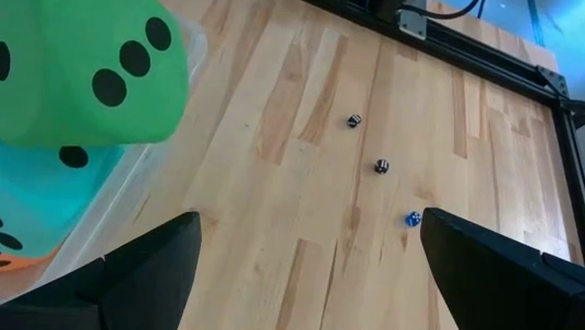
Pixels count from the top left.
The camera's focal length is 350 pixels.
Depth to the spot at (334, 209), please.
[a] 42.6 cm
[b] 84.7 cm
[a]
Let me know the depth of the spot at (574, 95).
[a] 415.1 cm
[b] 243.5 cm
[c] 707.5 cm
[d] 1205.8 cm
[b]
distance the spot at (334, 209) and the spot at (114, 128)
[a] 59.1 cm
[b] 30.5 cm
[b]
